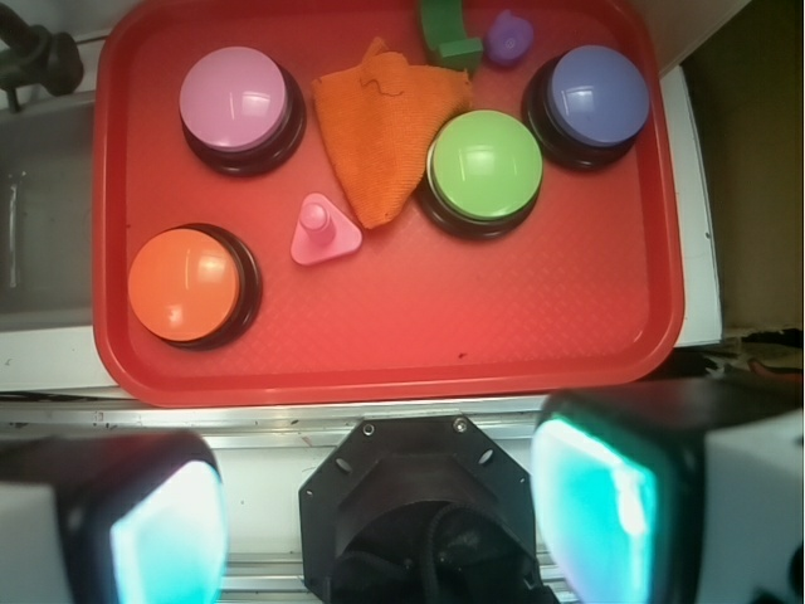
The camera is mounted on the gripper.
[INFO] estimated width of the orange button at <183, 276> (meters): 0.07
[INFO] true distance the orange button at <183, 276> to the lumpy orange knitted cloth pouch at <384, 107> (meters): 0.16
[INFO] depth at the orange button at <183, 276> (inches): 10
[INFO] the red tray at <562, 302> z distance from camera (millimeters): 294
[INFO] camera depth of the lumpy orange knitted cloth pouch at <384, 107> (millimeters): 248
